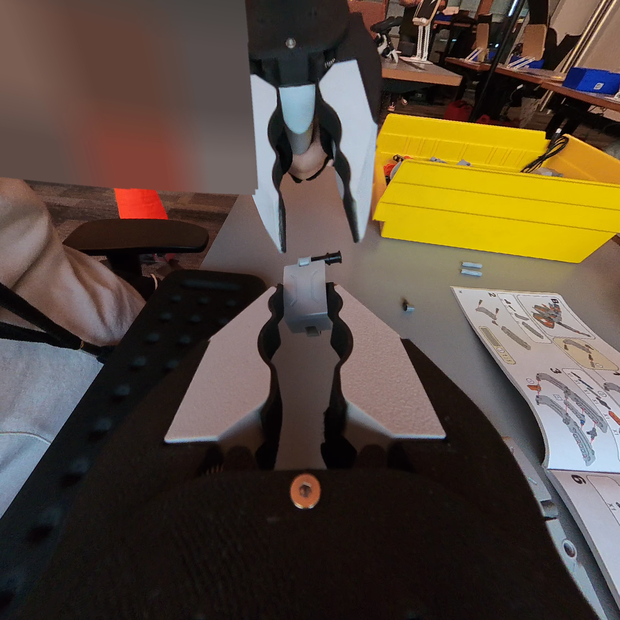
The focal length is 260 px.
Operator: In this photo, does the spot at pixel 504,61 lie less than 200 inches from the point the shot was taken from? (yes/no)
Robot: yes
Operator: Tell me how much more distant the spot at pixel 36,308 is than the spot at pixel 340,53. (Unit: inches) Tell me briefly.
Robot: 1.3 inches behind.
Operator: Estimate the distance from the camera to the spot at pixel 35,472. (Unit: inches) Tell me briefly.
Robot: Estimated at 5.4 inches.
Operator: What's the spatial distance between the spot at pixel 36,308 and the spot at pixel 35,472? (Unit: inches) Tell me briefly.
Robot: My estimate is 4.3 inches.
